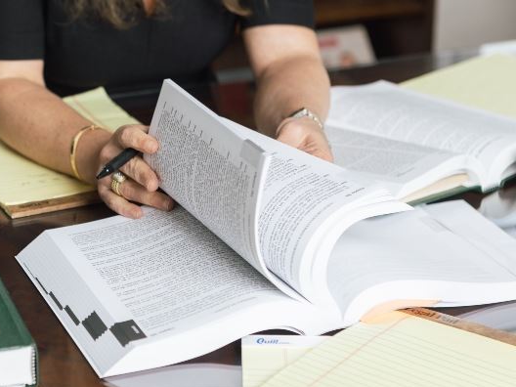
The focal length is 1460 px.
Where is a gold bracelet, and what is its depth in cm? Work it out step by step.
Position in the image: (75, 146)
Endpoints: (73, 176), (87, 125)
Size in the image = √((87 − 73)² + (176 − 125)²) = 53 px
Physical size ≈ 5.4 cm
Depth = focal length × physical size / size in the image = 1460 × 5.4 / 53 = 148.8 cm
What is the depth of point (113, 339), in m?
1.194
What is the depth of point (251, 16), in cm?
175.5
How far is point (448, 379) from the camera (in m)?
1.129
